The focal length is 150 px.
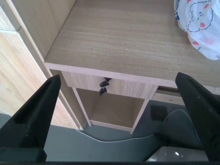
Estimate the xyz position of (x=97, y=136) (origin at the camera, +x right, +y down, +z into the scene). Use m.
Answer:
(-0.085, 0.342, 0.938)

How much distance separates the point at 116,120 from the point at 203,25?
673mm

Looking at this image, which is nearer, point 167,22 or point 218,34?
point 218,34

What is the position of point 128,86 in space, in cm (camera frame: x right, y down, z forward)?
(5.4, 1.2, 43.9)

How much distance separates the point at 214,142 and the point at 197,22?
34.9cm

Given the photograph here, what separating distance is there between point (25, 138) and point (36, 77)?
40.9cm

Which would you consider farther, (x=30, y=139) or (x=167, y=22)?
(x=167, y=22)

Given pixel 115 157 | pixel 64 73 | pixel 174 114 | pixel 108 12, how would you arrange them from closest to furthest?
pixel 64 73
pixel 108 12
pixel 115 157
pixel 174 114

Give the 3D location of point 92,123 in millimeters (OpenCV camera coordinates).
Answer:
(-115, 267, 951)

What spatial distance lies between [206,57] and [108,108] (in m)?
0.63

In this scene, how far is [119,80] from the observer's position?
418 millimetres

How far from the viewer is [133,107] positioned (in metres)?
0.93

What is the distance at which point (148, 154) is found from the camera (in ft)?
2.92

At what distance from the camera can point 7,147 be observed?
6.4 centimetres

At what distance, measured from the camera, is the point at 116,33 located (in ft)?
1.48

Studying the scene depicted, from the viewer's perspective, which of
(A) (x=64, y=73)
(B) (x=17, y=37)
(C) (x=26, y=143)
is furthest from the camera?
(A) (x=64, y=73)

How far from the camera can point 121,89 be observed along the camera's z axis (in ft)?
1.51

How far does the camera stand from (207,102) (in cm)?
9.6

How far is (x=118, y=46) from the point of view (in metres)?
0.42

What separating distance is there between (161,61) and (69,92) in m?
0.36

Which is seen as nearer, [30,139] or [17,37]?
[30,139]

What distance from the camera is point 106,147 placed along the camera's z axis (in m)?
0.90

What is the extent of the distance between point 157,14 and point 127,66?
0.24m
